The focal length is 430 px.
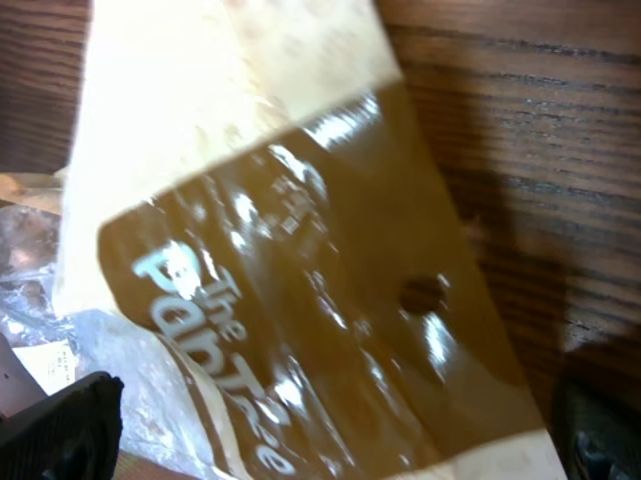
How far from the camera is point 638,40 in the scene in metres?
0.065

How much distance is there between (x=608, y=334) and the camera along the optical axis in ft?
0.273

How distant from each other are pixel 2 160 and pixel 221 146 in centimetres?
16.2

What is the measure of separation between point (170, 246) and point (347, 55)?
6.7cm

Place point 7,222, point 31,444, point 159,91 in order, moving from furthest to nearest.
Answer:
point 7,222 → point 159,91 → point 31,444

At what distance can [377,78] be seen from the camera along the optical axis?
3.57 inches

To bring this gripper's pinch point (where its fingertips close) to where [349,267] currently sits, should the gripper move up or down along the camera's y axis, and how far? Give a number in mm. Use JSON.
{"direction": "up", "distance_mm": 28}

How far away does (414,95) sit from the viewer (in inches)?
3.51

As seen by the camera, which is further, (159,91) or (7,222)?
(7,222)

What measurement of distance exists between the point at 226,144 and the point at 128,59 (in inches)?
1.74

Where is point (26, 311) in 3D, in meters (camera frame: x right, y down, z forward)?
(-0.103, 0.025, 0.157)

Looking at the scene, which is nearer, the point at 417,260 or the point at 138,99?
the point at 417,260

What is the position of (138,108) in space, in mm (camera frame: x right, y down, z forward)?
(-50, -37, 123)

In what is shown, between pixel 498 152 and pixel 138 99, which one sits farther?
pixel 138 99

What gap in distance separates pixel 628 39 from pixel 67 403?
114mm

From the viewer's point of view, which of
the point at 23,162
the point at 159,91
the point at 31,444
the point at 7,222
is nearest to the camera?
the point at 31,444

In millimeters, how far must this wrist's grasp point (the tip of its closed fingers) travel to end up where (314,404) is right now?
22

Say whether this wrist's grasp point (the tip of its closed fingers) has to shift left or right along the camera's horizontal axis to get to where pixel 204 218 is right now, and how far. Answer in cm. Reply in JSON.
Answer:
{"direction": "left", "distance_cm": 3.5}

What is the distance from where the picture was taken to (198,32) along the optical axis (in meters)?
0.109

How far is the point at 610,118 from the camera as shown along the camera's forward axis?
0.071 metres

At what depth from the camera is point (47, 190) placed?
15.0cm

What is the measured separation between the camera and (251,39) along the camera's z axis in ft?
0.331

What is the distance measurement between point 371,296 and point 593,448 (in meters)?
0.053

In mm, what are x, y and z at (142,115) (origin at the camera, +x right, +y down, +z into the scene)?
(-49, -35, 123)

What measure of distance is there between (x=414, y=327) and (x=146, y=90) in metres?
0.095

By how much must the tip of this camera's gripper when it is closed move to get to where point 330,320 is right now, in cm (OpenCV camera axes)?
(-0.3, -1.5, 1.1)

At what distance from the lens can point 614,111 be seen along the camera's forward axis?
0.070m
